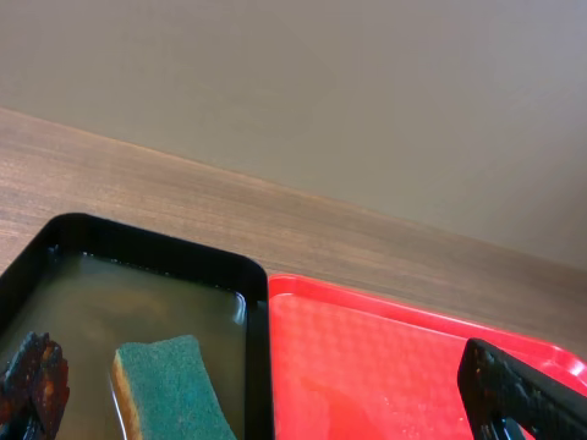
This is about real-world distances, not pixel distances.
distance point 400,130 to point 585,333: 0.389 meters
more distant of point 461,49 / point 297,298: Point 461,49
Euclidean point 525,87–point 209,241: 0.524 meters
